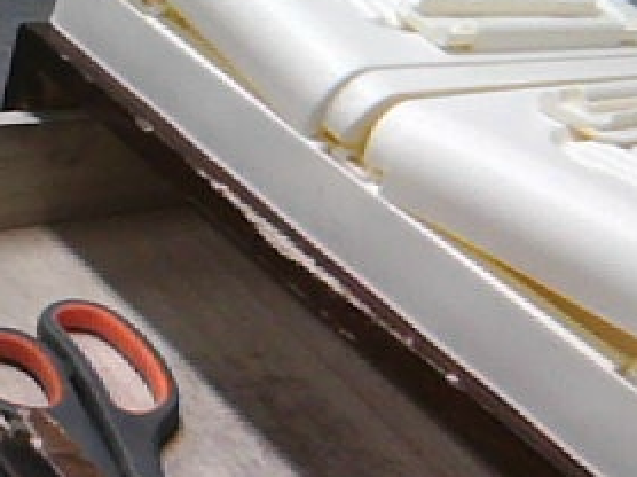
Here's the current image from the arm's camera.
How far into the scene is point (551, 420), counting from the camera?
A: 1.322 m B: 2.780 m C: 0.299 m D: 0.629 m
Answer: C
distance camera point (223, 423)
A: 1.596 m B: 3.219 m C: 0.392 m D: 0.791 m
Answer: C
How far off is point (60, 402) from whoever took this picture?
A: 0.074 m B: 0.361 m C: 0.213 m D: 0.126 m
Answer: B
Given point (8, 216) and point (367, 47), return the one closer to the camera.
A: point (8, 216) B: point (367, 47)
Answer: B
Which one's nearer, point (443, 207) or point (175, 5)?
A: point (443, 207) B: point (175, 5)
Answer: A
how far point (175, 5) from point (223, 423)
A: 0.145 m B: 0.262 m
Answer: A
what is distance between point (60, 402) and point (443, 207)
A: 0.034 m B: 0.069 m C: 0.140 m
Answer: C
